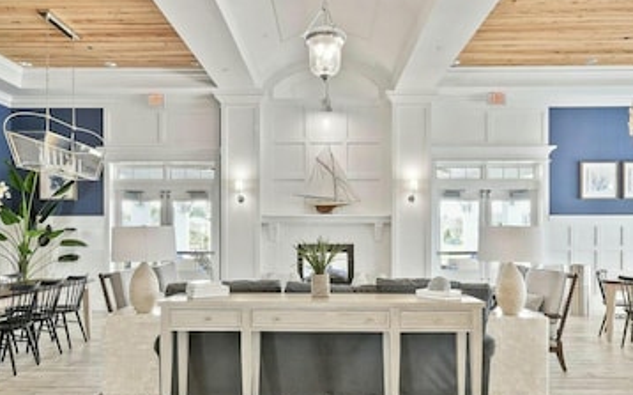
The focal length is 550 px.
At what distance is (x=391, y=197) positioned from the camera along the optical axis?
8.21m

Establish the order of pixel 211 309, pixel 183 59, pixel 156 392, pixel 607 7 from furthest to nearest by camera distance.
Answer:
1. pixel 183 59
2. pixel 607 7
3. pixel 156 392
4. pixel 211 309

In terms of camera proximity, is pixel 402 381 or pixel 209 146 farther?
pixel 209 146

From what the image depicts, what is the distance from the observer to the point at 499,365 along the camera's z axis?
423 cm

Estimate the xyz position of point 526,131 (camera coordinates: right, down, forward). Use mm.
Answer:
(3264, -1011, 8491)

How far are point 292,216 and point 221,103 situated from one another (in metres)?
2.01

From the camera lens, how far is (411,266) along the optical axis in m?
8.07

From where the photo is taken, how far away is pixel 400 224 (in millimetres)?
8107

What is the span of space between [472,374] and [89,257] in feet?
22.9

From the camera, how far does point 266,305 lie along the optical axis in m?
3.37

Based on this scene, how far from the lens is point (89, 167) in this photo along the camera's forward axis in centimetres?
656

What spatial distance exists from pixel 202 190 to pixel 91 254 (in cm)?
204

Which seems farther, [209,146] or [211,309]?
[209,146]

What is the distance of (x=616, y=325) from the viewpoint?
7.59 m

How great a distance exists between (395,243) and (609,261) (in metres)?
3.45

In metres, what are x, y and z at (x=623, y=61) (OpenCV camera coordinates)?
(4.28, -1.89, 7.63)

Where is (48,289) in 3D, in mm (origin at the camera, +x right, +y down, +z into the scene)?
(-2830, 977, 5756)

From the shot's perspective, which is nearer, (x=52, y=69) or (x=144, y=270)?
(x=144, y=270)

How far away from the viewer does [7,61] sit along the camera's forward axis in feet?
24.9

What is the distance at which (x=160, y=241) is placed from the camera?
4054mm

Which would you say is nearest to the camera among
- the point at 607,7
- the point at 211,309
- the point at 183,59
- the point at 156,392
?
the point at 211,309

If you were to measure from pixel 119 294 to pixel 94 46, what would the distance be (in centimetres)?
335

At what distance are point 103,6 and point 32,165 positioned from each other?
181 cm
